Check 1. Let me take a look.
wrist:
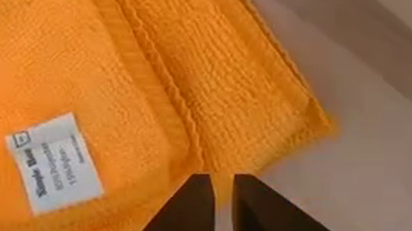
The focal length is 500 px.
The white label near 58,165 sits 141 millimetres from the camera.
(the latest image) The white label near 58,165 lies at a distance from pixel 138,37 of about 43 millimetres.
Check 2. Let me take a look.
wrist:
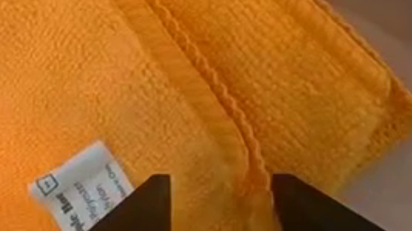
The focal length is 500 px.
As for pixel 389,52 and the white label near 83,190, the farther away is the white label near 83,190.
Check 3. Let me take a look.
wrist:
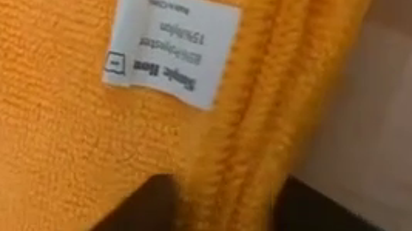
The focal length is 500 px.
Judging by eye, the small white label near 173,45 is 102 millimetres from the camera.
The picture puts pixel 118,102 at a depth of 109 millimetres.
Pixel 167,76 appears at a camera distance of 103 millimetres.
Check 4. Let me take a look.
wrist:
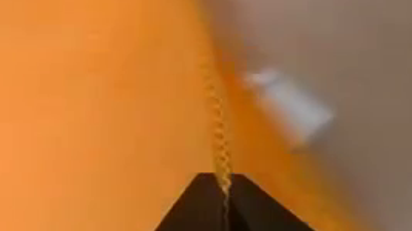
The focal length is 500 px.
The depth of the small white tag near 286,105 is 124 millimetres.
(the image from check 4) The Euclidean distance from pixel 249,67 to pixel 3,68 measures 78 millimetres.
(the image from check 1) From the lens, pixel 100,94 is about 137 millimetres away.
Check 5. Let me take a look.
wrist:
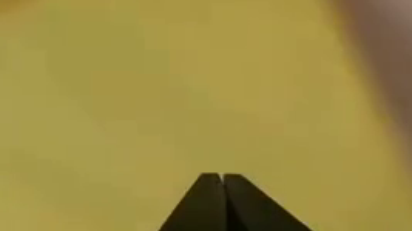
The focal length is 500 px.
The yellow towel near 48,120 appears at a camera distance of 217 millimetres.
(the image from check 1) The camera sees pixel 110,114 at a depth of 137 millimetres.
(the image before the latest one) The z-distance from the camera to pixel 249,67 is 125 millimetres.
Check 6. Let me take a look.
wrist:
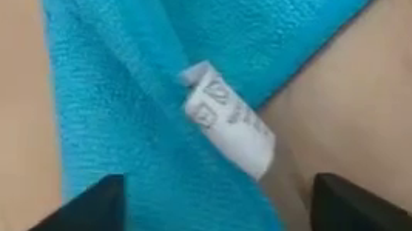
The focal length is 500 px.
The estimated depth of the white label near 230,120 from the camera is 110 millimetres.
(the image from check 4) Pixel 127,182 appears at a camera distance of 144 millimetres.
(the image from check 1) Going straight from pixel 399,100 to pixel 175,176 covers 63 millimetres.
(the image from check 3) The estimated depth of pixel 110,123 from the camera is 111 millimetres.
